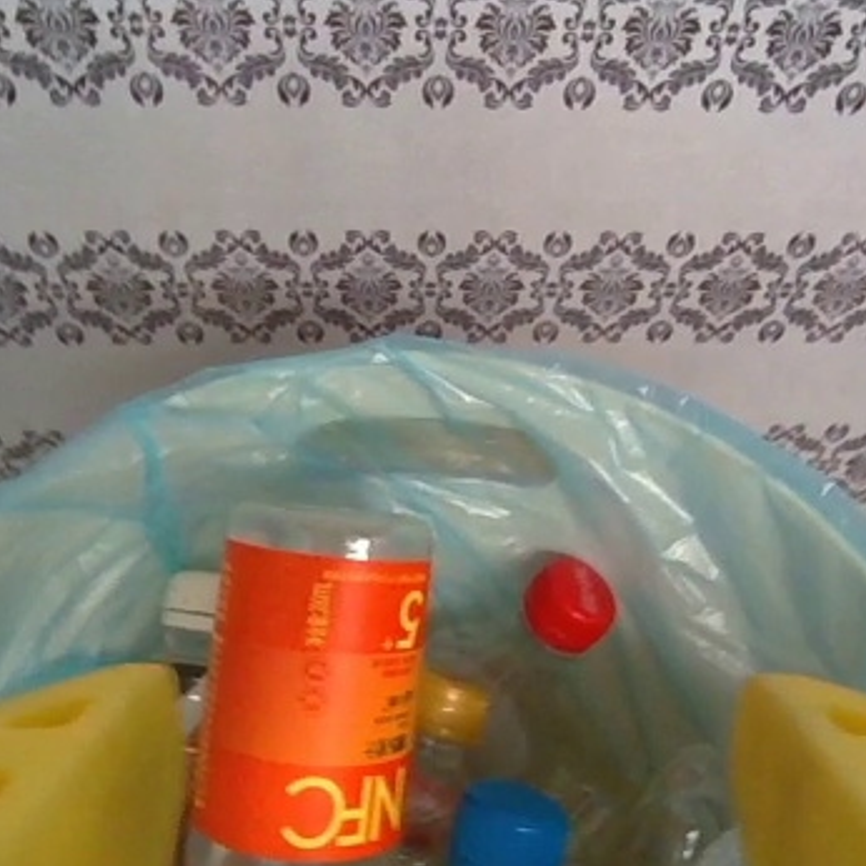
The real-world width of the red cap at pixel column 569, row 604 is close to 3.0 centimetres.
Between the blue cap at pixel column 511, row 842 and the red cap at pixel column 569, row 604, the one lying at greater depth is the red cap.
